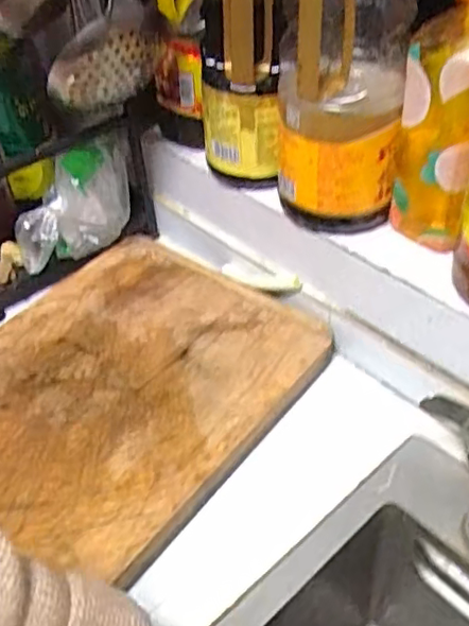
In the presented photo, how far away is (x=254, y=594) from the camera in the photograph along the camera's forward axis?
1.570 feet

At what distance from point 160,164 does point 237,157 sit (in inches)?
6.07

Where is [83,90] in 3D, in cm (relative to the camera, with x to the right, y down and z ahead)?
(-13.7, -20.1, 57.5)

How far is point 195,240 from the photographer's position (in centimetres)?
74.5

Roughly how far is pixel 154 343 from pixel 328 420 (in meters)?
0.185

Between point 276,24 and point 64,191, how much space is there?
271mm

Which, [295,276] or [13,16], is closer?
[13,16]

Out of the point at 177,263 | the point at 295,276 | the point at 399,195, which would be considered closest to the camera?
the point at 399,195

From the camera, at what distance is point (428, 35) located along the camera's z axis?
48.5 centimetres

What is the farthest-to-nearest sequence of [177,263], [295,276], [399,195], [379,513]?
[177,263]
[295,276]
[399,195]
[379,513]

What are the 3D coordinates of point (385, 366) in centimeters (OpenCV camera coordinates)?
(14.1, 4.9, 61.1)

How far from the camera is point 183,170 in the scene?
2.348ft

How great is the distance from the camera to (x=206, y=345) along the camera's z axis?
2.035 ft

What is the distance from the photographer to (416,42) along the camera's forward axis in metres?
0.491

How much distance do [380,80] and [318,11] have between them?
0.076 metres

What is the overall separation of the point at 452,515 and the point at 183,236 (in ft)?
1.362

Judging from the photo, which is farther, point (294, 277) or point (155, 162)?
point (155, 162)

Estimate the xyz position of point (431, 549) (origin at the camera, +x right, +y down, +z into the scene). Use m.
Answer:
(0.155, 0.186, 0.524)

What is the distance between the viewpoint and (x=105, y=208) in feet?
2.241

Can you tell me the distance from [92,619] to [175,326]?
0.350m

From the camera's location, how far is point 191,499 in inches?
20.00

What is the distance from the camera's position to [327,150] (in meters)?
0.534

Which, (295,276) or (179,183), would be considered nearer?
(295,276)
